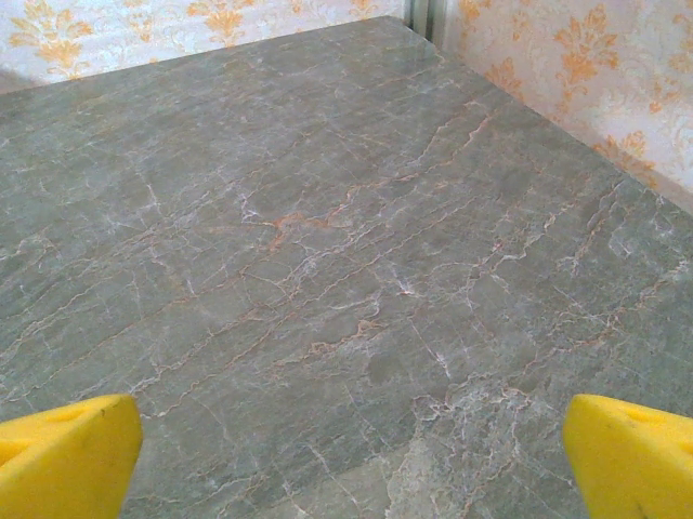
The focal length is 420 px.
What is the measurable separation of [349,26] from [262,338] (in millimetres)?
371

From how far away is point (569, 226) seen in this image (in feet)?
0.757

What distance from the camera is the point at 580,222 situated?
232 mm

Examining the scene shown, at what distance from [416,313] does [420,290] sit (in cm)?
1.4

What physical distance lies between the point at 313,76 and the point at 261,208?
17.0cm

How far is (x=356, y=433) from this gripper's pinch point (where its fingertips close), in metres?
0.074

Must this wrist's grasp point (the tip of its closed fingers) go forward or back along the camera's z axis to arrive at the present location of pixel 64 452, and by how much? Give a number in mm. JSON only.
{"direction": "back", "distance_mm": 22}

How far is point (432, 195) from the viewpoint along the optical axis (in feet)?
0.826

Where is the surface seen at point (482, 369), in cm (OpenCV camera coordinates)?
(5.5, 4.7, 17.6)

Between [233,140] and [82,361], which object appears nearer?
[82,361]

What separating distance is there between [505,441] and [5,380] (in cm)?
20.6

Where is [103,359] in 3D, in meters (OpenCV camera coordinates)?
(-0.109, 0.045, 0.184)

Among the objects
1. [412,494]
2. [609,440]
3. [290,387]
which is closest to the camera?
[609,440]

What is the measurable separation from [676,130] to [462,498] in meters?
0.271

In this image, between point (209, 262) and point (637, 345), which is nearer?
point (637, 345)

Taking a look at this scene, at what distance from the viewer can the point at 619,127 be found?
30.6cm

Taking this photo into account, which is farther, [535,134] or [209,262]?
[535,134]

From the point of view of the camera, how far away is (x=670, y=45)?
259 mm

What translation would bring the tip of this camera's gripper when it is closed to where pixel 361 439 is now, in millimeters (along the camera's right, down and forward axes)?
(3, 34, 65)

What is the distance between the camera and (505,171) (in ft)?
0.870

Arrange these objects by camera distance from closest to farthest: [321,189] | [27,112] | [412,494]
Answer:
[412,494] → [321,189] → [27,112]

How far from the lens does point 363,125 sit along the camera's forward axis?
1.003ft

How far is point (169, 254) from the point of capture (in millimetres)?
225

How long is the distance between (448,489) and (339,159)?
0.658 feet

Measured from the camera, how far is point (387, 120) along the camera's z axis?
309mm

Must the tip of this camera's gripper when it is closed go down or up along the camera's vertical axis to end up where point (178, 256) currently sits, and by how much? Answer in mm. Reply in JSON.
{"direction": "up", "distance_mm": 35}

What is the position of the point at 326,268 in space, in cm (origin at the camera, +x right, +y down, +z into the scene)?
(-1.2, 0.6, 21.5)
